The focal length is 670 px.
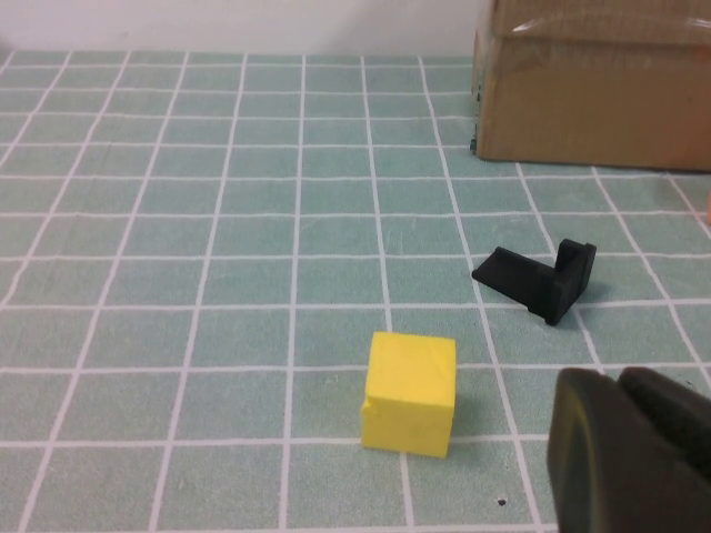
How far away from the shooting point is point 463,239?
38.6cm

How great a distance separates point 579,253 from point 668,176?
15.0 cm

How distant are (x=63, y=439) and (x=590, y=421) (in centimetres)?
24.8

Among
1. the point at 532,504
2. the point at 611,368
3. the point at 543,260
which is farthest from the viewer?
the point at 543,260

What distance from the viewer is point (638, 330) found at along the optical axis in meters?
0.33

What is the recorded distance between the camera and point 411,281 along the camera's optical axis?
1.172ft

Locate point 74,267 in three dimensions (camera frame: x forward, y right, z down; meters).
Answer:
(0.365, -0.149, -0.008)

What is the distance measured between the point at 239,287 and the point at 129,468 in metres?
0.11

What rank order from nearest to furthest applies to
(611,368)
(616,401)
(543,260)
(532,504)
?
(616,401), (532,504), (611,368), (543,260)

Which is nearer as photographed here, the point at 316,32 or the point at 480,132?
the point at 480,132

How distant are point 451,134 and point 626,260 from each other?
0.521 ft

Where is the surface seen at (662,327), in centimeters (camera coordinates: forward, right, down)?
(33.4, 15.3, 2.2)

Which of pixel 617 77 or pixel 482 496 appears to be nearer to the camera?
pixel 482 496

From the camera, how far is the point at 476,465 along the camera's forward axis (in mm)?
274

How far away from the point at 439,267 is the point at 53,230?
220 mm

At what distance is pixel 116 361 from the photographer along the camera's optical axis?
31.5 centimetres

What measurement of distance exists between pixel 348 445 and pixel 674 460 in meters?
0.21

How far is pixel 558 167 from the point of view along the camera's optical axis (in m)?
0.44

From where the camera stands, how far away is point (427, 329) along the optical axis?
331 mm

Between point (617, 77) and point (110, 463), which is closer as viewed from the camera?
point (110, 463)

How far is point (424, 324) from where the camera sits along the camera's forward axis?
33.3 cm

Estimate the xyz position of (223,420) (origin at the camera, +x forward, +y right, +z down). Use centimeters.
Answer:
(28.9, -5.5, 6.0)

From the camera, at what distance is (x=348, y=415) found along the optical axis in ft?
0.96
